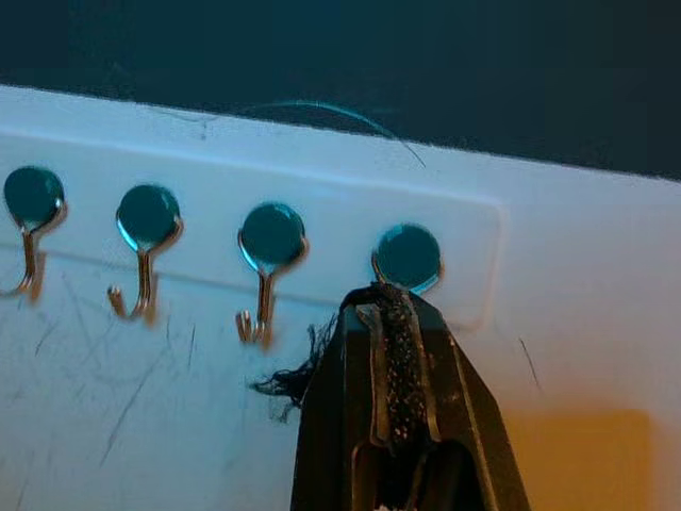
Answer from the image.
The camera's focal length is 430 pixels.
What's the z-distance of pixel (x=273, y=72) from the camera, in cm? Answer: 13.1
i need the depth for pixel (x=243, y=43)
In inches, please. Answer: 5.2
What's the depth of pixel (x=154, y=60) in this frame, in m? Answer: 0.136
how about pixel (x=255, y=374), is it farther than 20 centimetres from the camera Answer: Nope
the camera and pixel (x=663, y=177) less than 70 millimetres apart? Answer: Nope
